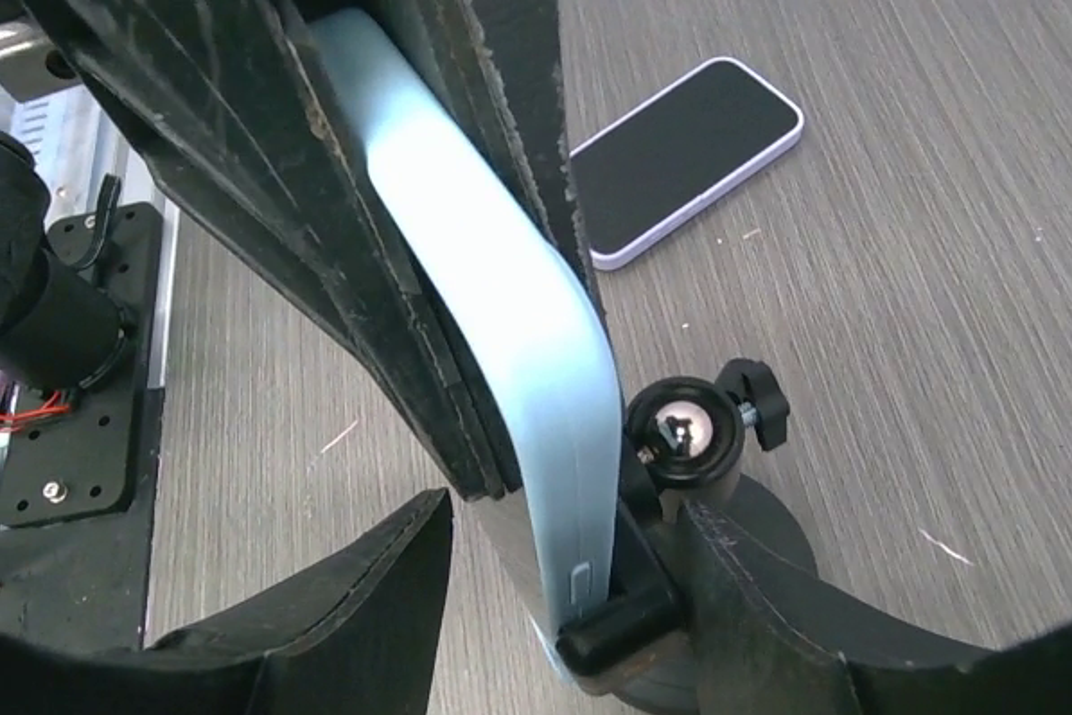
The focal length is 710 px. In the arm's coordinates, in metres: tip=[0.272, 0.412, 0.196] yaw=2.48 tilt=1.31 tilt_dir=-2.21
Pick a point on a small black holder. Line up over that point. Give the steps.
Small black holder: pixel (81, 450)
Spot straight below the gripper: (560, 515)
Gap right in the picture ≈ -0.274 m
Gap up in the picture ≈ 0.097 m
Picture right, in the arm's axes = (cos(yaw), sin(yaw)) = (cos(2.48), sin(2.48)) = (-0.789, 0.614)
Picture up, in the arm's axes = (-sin(yaw), cos(yaw)) = (-0.614, -0.789)
Move = gap right · picture right + gap up · picture up = -0.274 · (-0.789, 0.614) + 0.097 · (-0.614, -0.789) = (0.157, -0.245) m
Target = tip + move = (0.272, 0.412) + (0.157, -0.245) = (0.429, 0.167) m
Length of the move = √(0.157² + (-0.245)²) = 0.291 m
Lined up to begin with (within 0.02 m)? 0.291 ≥ 0.02, so no
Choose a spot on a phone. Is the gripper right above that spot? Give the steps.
Phone: pixel (720, 124)
Spot straight below the gripper: (560, 515)
Gap right in the picture ≈ 0.072 m
Gap up in the picture ≈ 0.278 m
Picture right, in the arm's axes = (cos(yaw), sin(yaw)) = (cos(2.48), sin(2.48)) = (-0.789, 0.614)
Picture up, in the arm's axes = (-sin(yaw), cos(yaw)) = (-0.614, -0.789)
Move = gap right · picture right + gap up · picture up = 0.072 · (-0.789, 0.614) + 0.278 · (-0.614, -0.789) = (-0.228, -0.175) m
Target = tip + move = (0.272, 0.412) + (-0.228, -0.175) = (0.044, 0.237) m
Length of the move = √((-0.228)² + (-0.175)²) = 0.287 m
Lined up (within 0.02 m)? 0.287 ≥ 0.02, so no
